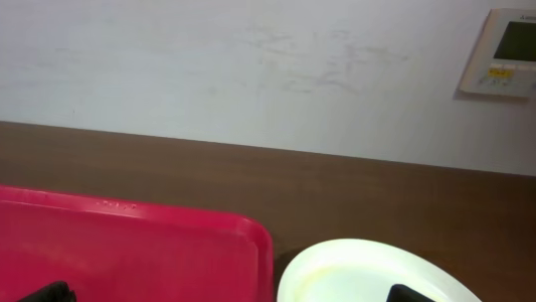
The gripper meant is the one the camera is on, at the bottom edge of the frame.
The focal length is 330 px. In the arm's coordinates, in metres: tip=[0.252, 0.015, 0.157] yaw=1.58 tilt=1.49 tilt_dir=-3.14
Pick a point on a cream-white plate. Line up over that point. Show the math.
Cream-white plate: pixel (362, 292)
Where the gripper would land: below the image
Gap right in the image ≈ 0.142 m
Gap up in the image ≈ 0.157 m
Image right, in the arm's axes = (cos(yaw), sin(yaw)) = (cos(1.58), sin(1.58)) = (-0.009, 1.000)
Image up, in the arm's axes = (-sin(yaw), cos(yaw)) = (-1.000, -0.009)
Move = gap right × image right + gap up × image up = 0.142 × (-0.009, 1.000) + 0.157 × (-1.000, -0.009) = (-0.158, 0.141) m
Target = tip + move = (0.252, 0.015) + (-0.158, 0.141) = (0.094, 0.156) m
Distance to move = √((-0.158)² + 0.141²) = 0.212 m
Lined up before moving (within 0.02 m)? 0.212 ≥ 0.02, so no
